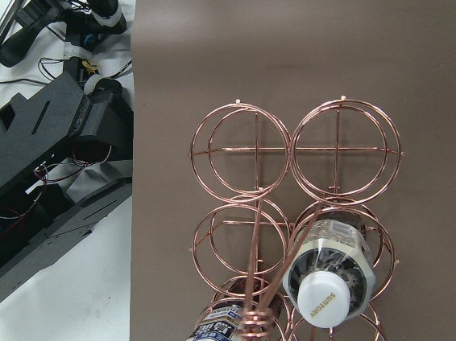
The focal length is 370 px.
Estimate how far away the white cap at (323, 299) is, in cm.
23.7
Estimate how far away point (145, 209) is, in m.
0.477
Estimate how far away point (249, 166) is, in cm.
44.3
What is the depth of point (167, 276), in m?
0.478
